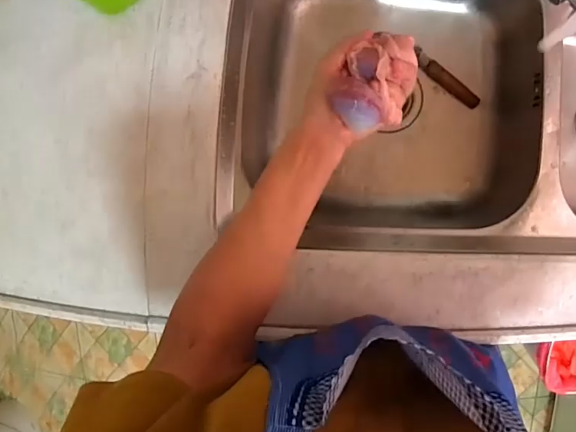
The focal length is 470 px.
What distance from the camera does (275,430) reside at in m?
0.231

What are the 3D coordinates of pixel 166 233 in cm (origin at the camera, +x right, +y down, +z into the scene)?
(-14.0, 2.0, 52.6)

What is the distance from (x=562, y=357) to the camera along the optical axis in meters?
0.641

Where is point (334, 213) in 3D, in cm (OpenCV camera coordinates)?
(7.3, -0.5, 75.0)

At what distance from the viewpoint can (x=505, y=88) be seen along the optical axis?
0.621 meters

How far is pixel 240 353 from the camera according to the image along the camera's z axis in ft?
1.151

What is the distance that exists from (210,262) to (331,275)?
16.5cm

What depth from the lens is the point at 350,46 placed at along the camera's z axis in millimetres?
410

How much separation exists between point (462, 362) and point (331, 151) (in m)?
0.207

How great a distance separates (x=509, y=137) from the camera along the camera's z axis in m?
0.627

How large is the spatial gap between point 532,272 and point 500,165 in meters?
0.217

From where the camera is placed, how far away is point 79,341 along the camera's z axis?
1.466m

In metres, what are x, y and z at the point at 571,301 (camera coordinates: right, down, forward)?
(0.329, 0.106, 0.479)

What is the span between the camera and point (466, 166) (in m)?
0.666

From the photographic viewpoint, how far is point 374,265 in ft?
1.644
